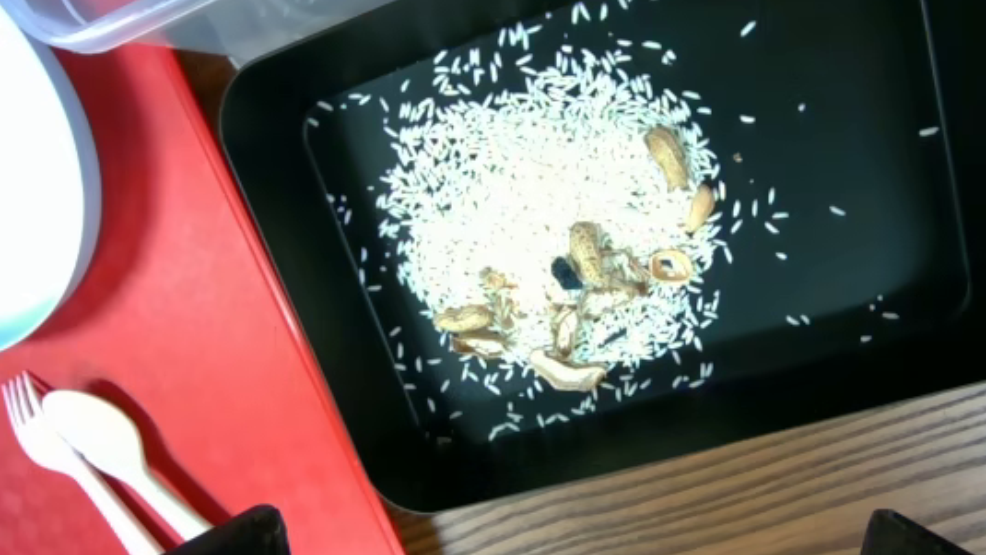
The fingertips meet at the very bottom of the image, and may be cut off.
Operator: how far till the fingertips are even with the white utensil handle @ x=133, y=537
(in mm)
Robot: About 159 mm
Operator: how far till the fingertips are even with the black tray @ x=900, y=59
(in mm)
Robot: About 171 mm
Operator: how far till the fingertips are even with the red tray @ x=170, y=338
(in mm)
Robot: About 181 mm
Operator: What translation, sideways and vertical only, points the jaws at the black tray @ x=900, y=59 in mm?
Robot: Right: 122 mm, then up: 67 mm
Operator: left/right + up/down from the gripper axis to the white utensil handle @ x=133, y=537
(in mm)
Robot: Left: 230 mm, then down: 161 mm
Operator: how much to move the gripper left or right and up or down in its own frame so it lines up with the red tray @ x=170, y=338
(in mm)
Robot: Left: 194 mm, then down: 55 mm
